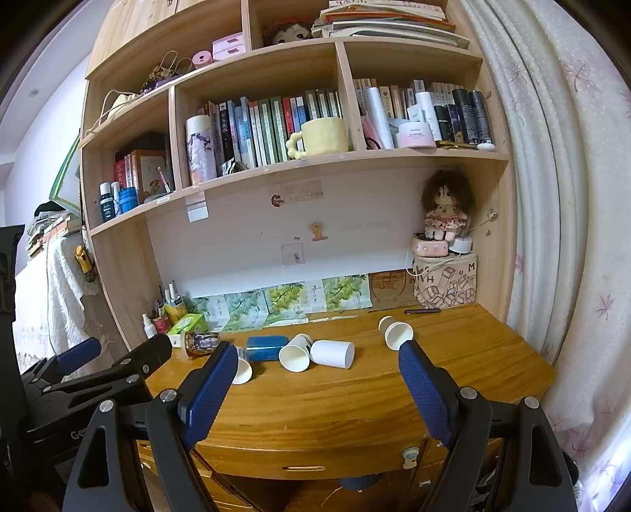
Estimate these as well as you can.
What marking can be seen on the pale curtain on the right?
The curtain has a scattered pattern of small pinkish-purple flower or star shapes.

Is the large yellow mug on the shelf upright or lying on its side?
Lying on its side

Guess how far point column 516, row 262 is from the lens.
About 48 cm

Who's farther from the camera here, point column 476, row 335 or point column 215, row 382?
Point column 476, row 335

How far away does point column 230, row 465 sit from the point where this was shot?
About 38 cm

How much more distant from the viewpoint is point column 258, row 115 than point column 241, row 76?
About 9 cm

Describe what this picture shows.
Two black gripper arms with blue pads reach toward a wooden desk with scattered cups, below shelves holding books, bottles, a yellow mug and a doll, with a pale curtain on the right.

